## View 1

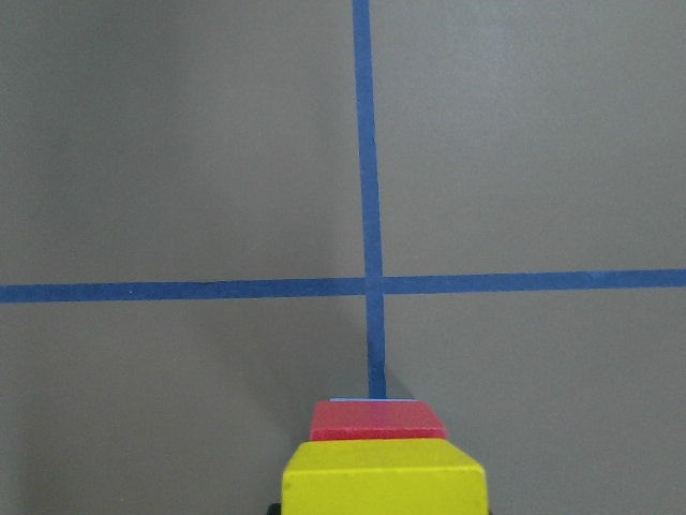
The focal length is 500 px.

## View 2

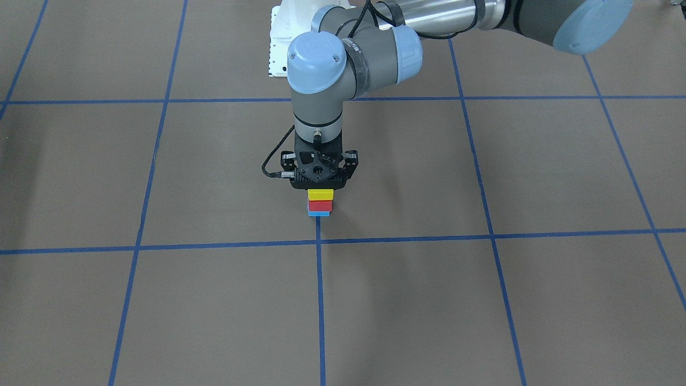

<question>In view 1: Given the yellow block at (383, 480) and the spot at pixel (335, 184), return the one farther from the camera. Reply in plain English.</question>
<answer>The spot at pixel (335, 184).</answer>
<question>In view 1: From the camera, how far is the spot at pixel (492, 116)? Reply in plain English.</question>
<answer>About 0.286 m.</answer>
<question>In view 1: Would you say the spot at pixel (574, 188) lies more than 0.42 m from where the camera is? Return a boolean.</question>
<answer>False</answer>
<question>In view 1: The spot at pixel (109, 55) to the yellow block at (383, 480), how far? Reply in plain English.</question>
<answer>It comes to 0.278 m.</answer>
